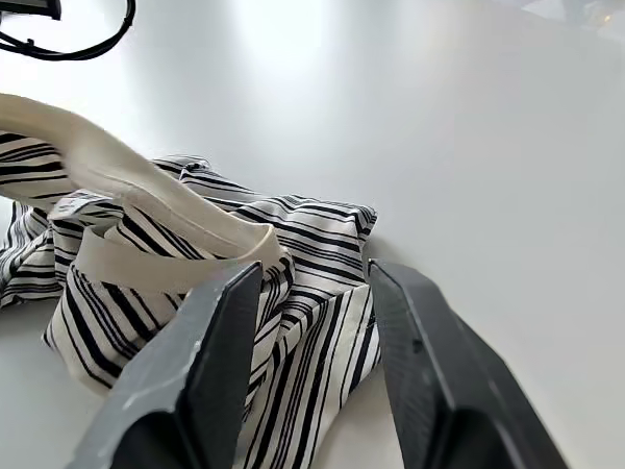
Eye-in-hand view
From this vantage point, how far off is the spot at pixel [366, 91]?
347 millimetres

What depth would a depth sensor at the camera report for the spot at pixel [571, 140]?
280 millimetres

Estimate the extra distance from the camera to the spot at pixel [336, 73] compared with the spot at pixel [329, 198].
139 millimetres

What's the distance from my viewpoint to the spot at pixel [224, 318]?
70 millimetres

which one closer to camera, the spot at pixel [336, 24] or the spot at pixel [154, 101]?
The spot at pixel [154, 101]

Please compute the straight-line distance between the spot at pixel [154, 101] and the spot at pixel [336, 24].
297 millimetres

